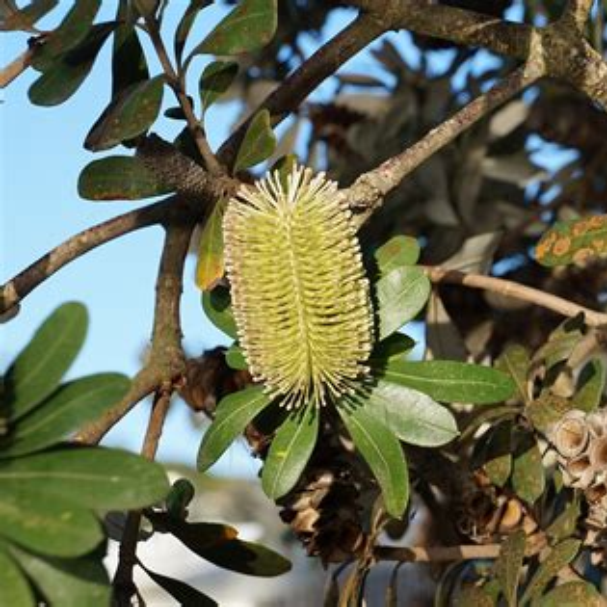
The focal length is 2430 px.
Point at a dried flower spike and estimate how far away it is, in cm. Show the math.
Pixel: (297, 288)
Edges: (276, 172), (318, 403)
Apparent span = sqrt((318 - 276)^2 + (403 - 172)^2) = 235 px
Actual span: about 10.1 cm
Depth = focal length * actual span / apparent span = 2430 * 10.1 / 235 = 104.4 cm
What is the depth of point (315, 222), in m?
1.04
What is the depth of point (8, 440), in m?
0.96
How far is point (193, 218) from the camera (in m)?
1.15
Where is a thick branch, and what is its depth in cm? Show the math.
Pixel: (434, 141)
Edges: (349, 205), (538, 62)
Apparent span = sqrt((538 - 349)^2 + (205 - 62)^2) = 237 px
Actual span: about 10.8 cm
Depth = focal length * actual span / apparent span = 2430 * 10.8 / 237 = 110.7 cm
